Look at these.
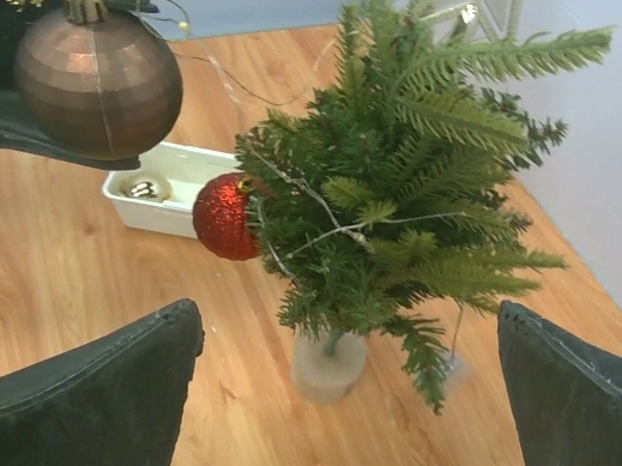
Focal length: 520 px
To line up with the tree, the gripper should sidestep right.
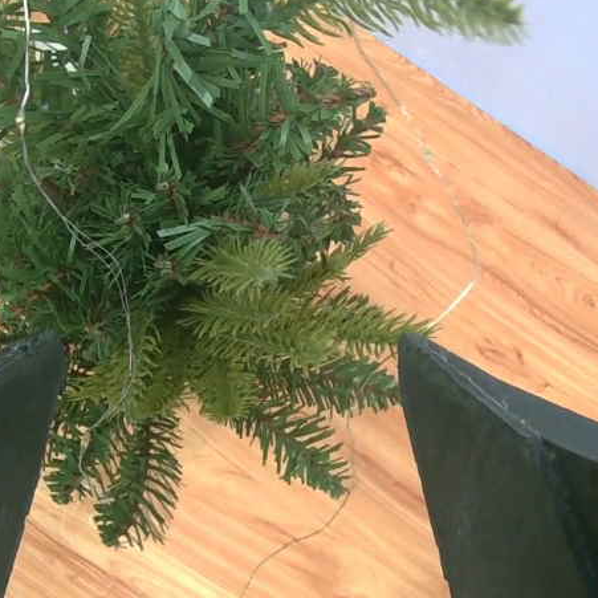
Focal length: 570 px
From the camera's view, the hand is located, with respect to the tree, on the right.
